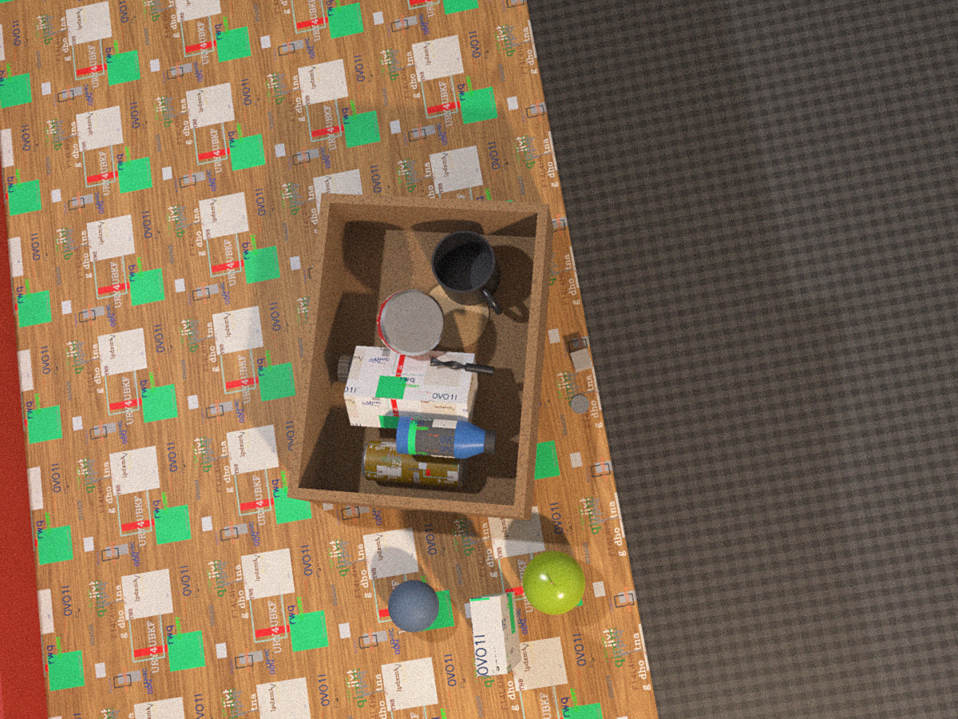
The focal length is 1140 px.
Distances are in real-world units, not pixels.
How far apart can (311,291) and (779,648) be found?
1115 mm

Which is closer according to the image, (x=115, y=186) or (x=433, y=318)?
(x=433, y=318)

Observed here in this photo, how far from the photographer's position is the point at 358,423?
1498mm

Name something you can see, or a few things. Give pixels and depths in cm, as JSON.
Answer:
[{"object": "can", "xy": [410, 322], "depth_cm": 145.4}]

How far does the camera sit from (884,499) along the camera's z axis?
2.060m

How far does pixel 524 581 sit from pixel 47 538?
2.220ft

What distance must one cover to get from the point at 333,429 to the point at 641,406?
76.7 cm

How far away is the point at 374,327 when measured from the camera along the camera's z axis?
1584mm

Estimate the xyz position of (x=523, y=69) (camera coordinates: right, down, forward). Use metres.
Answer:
(0.063, -0.414, 1.627)

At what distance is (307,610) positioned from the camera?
153.0 centimetres

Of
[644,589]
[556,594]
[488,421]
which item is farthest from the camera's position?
[644,589]

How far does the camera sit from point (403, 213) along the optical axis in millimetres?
1520

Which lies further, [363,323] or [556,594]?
[363,323]

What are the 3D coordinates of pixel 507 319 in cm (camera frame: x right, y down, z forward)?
(3.9, -5.4, 156.3)

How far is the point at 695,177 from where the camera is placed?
2.206m

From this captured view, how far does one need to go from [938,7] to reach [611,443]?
105.7 centimetres

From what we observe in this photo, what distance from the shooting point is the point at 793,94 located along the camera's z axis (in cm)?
221.1

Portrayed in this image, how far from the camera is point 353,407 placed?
57.87 inches
